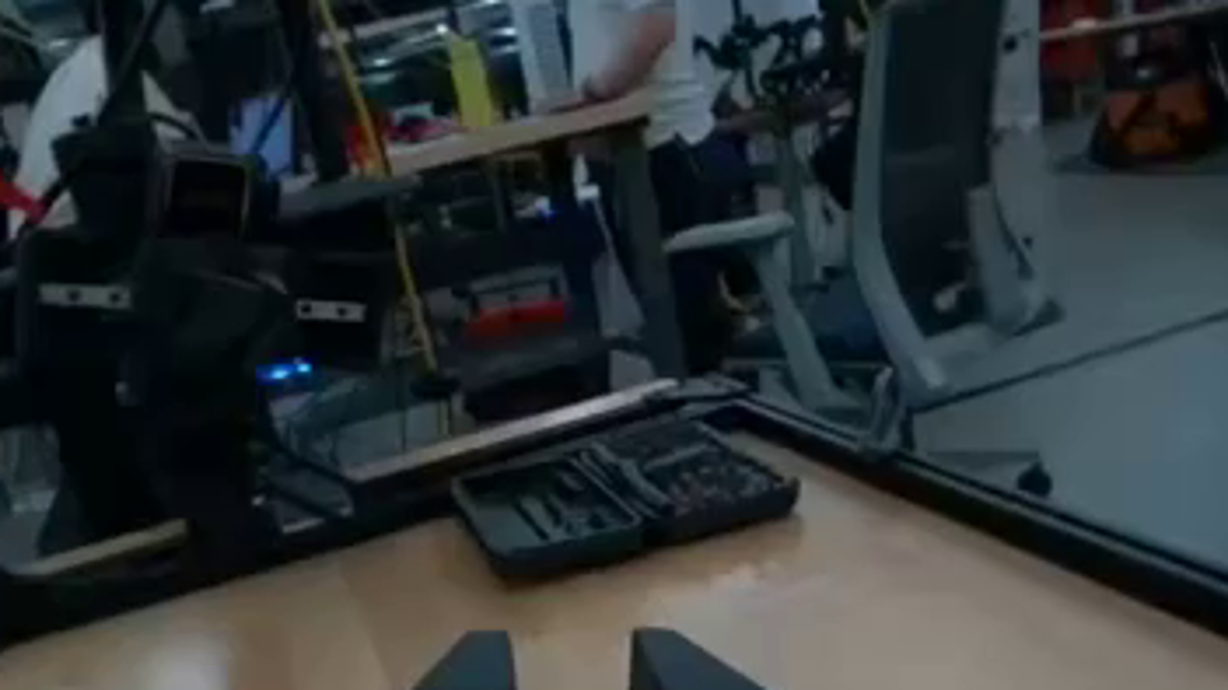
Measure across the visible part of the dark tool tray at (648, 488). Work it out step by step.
Real size ≈ 17.4 cm
Edges: (472, 535), (752, 459)
Size in pixels = √((752 - 472)² + (535 - 459)²) = 290 px
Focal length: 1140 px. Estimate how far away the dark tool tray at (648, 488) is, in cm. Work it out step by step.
Depth = focal length · real size / size in pixels = 1140 · 17.4 / 290 = 68.4 cm
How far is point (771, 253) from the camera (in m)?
2.11
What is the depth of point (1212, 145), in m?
5.48
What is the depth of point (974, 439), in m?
2.84
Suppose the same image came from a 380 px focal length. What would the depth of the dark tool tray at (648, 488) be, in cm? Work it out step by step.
Depth = focal length · real size / size in pixels = 380 · 17.4 / 290 = 22.8 cm
